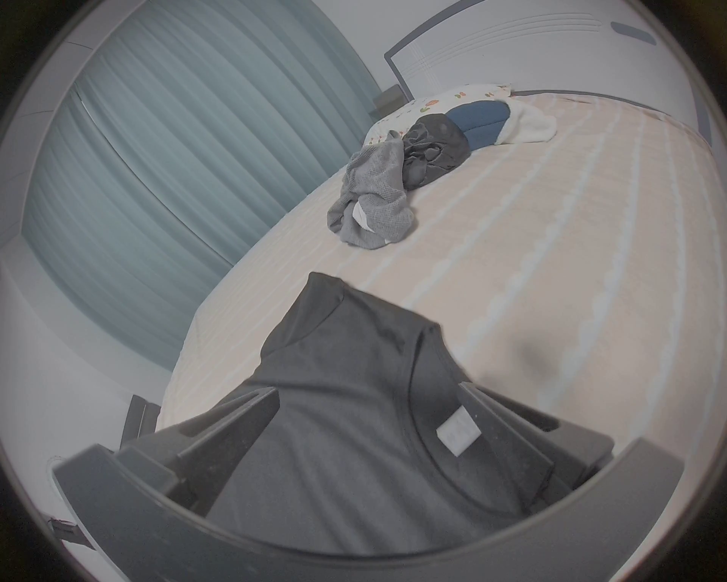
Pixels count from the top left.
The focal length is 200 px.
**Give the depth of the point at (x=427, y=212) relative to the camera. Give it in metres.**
0.288

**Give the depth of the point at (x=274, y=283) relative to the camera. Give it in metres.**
0.463

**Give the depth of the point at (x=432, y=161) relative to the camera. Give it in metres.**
0.321

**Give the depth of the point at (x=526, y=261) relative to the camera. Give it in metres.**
0.156

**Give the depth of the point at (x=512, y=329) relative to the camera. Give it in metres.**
0.134

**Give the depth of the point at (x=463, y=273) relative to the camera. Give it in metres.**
0.191

